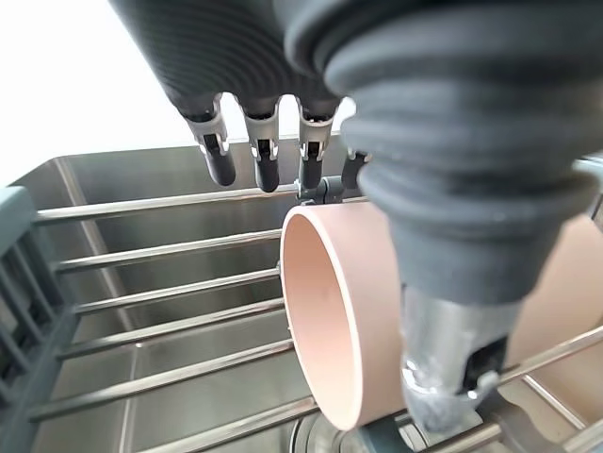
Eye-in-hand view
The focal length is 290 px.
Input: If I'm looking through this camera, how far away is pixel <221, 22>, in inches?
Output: 2.4 inches.
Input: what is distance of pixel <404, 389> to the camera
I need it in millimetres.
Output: 80 millimetres.
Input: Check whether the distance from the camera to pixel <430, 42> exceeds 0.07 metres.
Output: No.
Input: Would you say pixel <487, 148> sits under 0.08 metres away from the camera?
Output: Yes.
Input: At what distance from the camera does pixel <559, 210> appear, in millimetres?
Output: 46 millimetres.
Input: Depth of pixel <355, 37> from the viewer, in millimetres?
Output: 47 millimetres.
